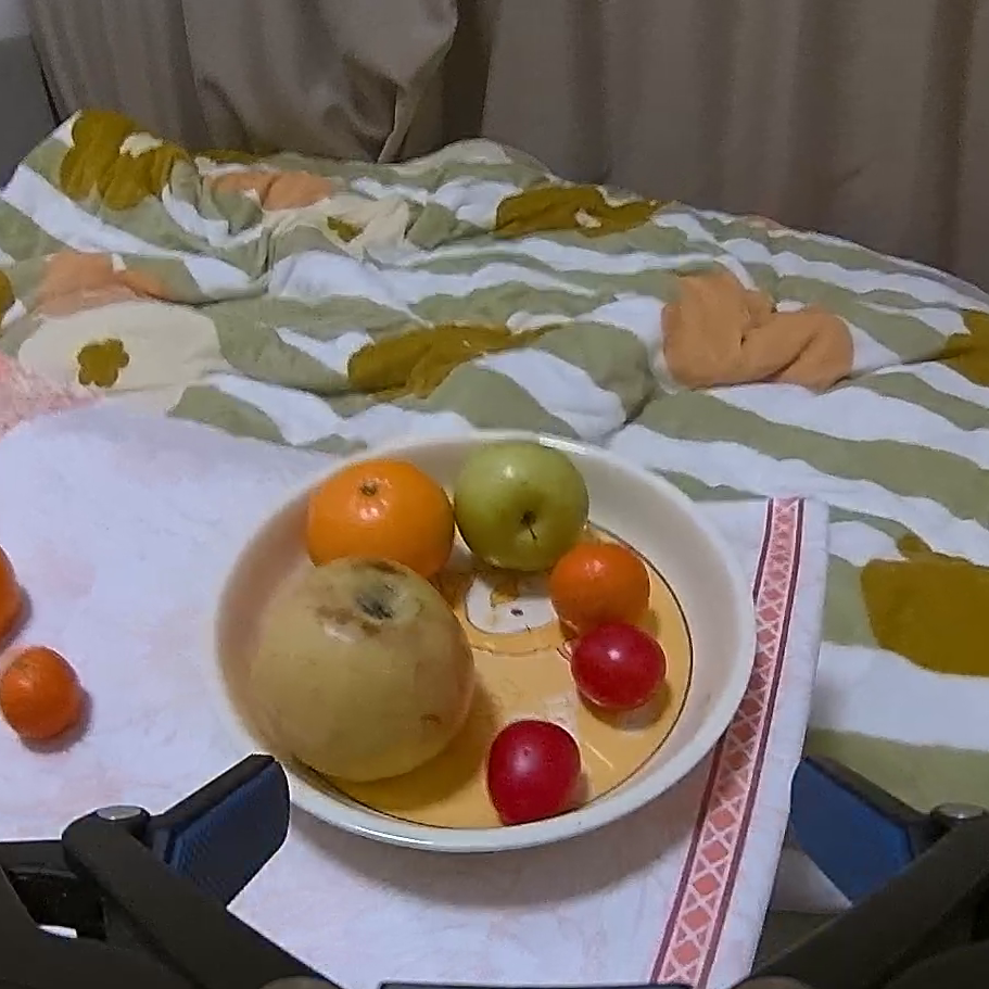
The estimated distance from the shallow cream ceramic bowl located at <633, 504> to the pale pink printed cloth located at <121, 514> is ten inches.
For the large yellowish pear-like fruit located at <362, 671> versus the pale pink printed cloth located at <121, 514>, the deeper object is the pale pink printed cloth.
To grasp the green apple located at <519, 494>, the gripper must open about two inches.
The large yellowish pear-like fruit located at <362, 671> measures three inches across.
